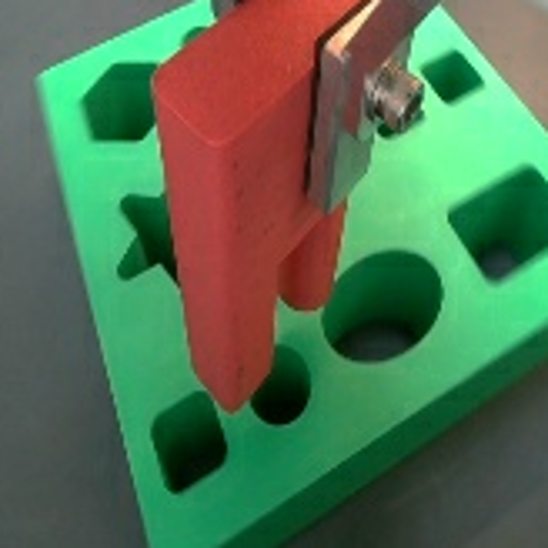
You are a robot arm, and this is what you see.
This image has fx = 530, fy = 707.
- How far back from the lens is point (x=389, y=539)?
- About 23.8 cm from the camera.
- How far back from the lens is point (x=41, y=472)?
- About 25.7 cm from the camera.
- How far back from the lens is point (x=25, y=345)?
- About 28.6 cm from the camera.
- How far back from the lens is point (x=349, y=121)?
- About 11.8 cm from the camera.
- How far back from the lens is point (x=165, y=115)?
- About 11.4 cm from the camera.
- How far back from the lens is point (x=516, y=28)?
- About 37.2 cm from the camera.
